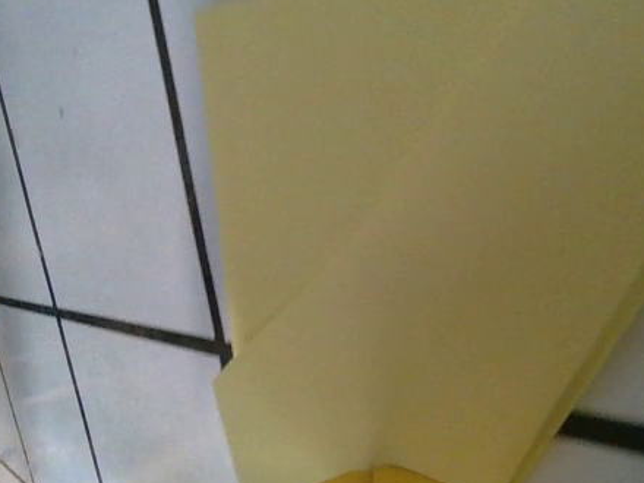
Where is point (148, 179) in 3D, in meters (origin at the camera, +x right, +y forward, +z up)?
(-0.037, 0.127, 0.013)

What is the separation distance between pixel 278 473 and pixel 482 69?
0.084 meters

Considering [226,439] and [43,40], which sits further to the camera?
[43,40]

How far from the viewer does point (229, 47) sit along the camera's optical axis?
3.85 inches

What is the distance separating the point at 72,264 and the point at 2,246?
0.228 ft

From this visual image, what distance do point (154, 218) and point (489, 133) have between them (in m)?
0.085

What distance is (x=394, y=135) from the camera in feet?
0.249

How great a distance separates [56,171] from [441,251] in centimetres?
12.9

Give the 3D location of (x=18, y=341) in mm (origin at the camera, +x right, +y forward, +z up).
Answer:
(-123, 238, -41)

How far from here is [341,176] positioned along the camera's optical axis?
3.32 inches

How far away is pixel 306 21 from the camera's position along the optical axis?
0.274ft

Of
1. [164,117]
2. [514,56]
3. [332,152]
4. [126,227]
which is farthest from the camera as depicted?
[126,227]

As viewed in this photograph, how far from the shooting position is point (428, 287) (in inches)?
3.00

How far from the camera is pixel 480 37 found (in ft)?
0.211

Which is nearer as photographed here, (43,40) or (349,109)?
(349,109)

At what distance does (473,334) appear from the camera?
7.2 cm

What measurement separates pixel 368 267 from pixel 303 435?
0.039 m

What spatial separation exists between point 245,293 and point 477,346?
5.0cm

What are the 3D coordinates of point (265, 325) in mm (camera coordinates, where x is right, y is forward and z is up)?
(-10, 105, -15)

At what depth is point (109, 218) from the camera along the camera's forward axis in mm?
147

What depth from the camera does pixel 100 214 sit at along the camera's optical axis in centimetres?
15.0

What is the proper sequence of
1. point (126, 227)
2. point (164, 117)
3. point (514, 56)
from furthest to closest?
point (126, 227) → point (164, 117) → point (514, 56)

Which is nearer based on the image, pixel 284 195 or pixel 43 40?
pixel 284 195
